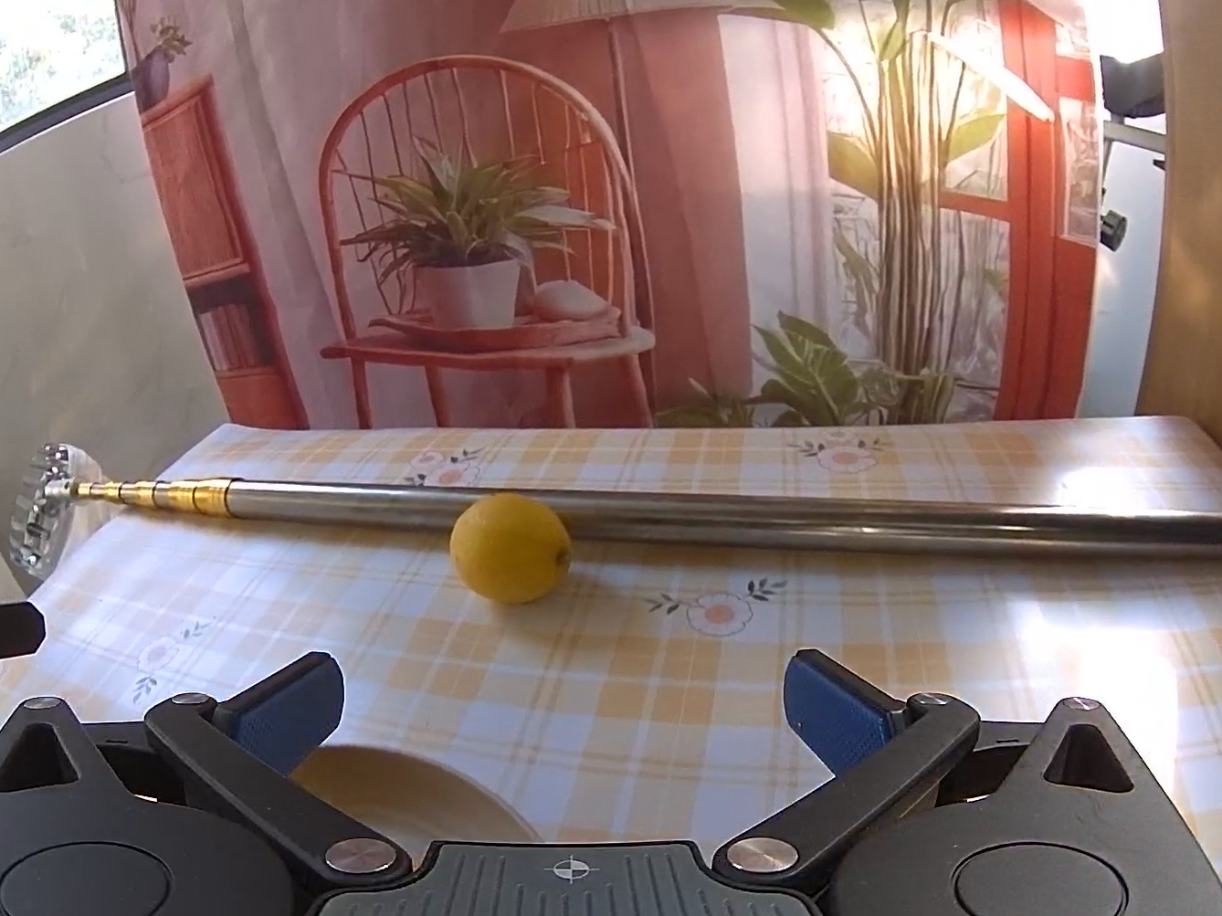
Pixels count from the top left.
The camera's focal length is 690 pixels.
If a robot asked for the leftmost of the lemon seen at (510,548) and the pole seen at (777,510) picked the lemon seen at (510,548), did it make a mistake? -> no
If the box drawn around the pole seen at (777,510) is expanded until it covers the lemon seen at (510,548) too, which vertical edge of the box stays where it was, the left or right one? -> right
